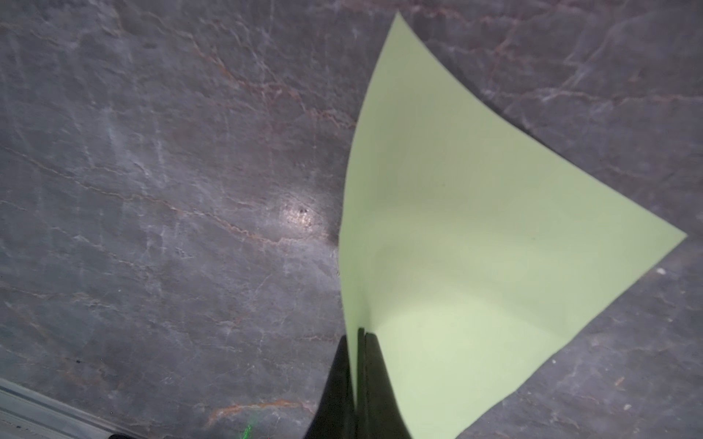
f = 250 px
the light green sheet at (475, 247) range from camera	106 mm
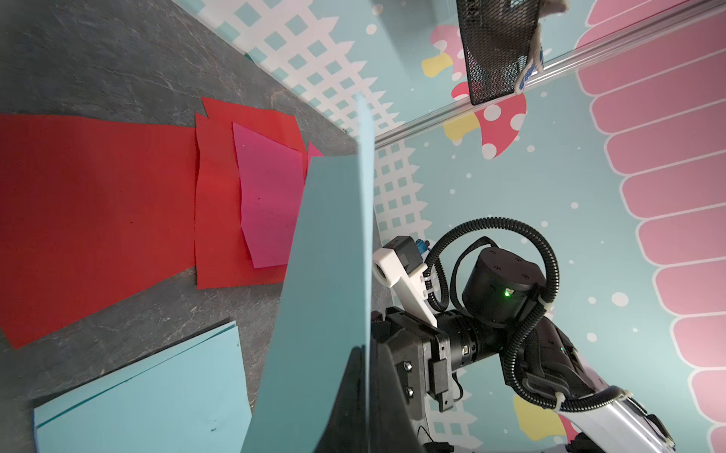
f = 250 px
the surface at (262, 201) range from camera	383 mm
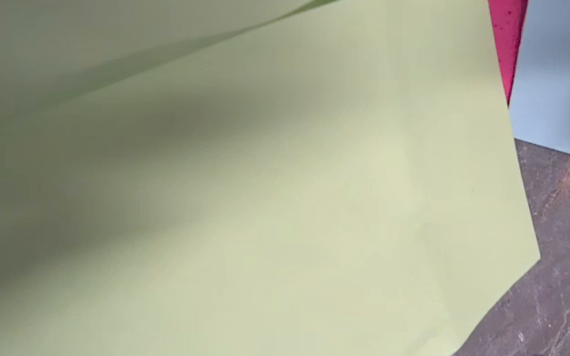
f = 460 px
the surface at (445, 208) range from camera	181 mm
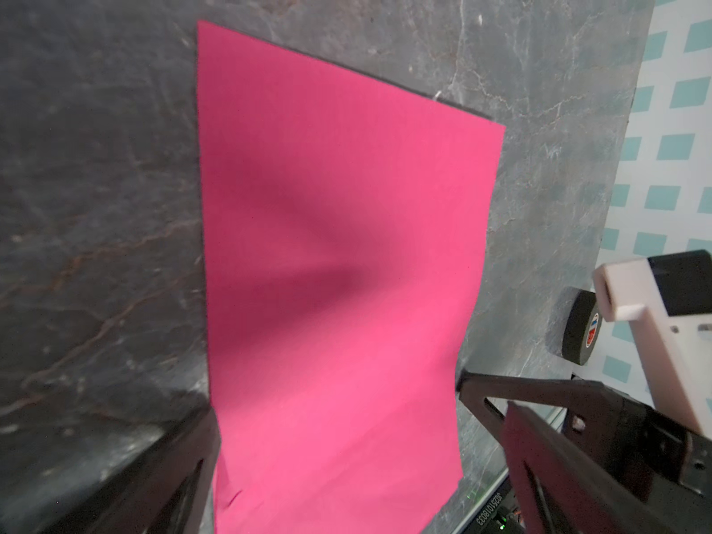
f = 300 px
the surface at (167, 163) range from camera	76 mm
